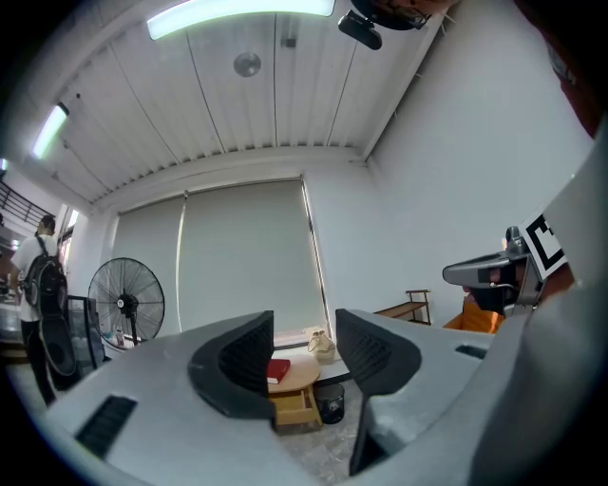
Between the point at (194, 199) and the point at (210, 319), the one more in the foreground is the point at (210, 319).
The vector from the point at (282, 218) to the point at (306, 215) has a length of 0.31 metres.
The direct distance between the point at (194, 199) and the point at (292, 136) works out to 1.64 metres.
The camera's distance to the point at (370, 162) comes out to 1.91 metres.
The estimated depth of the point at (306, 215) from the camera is 1.82 metres.
